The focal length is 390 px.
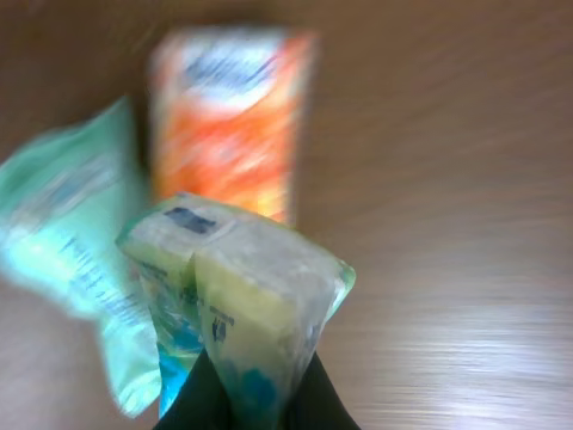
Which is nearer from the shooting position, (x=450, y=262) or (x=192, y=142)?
(x=192, y=142)

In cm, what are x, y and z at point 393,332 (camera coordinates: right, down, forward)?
(5.3, 5.9, 20.0)

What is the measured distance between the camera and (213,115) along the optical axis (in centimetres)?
15.1

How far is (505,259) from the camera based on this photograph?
19.3cm

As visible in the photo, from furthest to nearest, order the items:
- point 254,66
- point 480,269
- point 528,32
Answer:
1. point 480,269
2. point 528,32
3. point 254,66

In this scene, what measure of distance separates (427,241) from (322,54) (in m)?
0.099

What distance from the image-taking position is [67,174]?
160mm

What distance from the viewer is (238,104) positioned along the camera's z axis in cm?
15.1

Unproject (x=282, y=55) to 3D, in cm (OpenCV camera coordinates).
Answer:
(-0.2, -6.2, 15.0)

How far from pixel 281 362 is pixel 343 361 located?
0.485 ft

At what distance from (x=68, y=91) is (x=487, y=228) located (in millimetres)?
205

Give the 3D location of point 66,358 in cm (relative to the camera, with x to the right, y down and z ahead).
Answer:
(-11.8, 7.7, 19.8)

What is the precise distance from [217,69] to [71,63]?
0.074 meters

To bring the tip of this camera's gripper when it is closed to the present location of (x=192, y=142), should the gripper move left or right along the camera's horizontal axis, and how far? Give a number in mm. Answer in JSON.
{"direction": "left", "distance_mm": 30}

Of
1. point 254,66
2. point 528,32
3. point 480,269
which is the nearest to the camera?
point 254,66

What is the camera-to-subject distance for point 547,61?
175 millimetres

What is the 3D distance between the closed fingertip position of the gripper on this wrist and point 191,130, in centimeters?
9.4

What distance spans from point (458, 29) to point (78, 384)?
0.837ft

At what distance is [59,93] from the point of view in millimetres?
169

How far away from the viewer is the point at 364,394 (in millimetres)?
207

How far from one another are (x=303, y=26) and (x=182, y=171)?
3.21 inches

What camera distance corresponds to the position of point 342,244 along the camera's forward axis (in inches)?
7.45

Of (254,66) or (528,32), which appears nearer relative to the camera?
(254,66)

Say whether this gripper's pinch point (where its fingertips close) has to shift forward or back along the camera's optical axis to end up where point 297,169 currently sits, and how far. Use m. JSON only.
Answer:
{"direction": "forward", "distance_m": 0.086}

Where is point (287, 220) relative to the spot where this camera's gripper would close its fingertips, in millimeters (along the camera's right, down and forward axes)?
(8, -32, 91)

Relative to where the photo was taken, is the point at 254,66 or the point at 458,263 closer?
the point at 254,66

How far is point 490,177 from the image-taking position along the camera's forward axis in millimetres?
184
